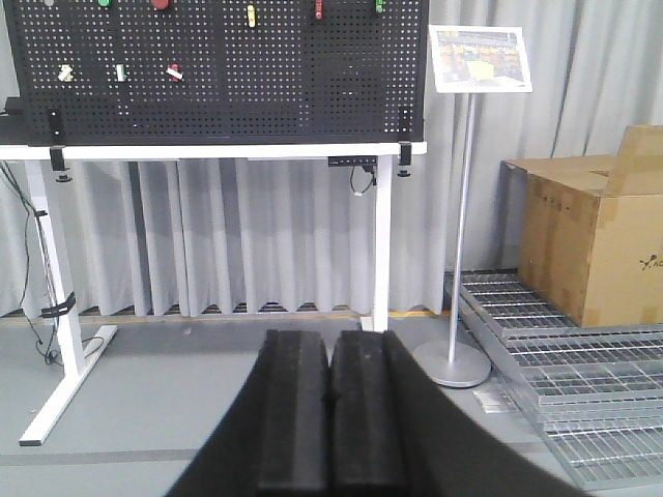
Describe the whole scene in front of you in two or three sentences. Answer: A white table with a dark perforated panel mounted on it stands on a grey floor, and small colourful items are attached to the panel. To the right are a sign on a tall pole with a round base, a metal wire rack lying low, and a brown cardboard box. Pale, vertically ribbed material covers the background, and the dark shape of your gripper is at the bottom of the view.
How long would a straight line from the point at (185, 225) to the sign stand located at (461, 228) be? In cm, please. Answer: 108 cm
Which is closer to the camera if you compare the point at (193, 130) and the sign stand located at (461, 228)? Answer: the point at (193, 130)
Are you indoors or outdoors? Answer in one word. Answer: Indoors
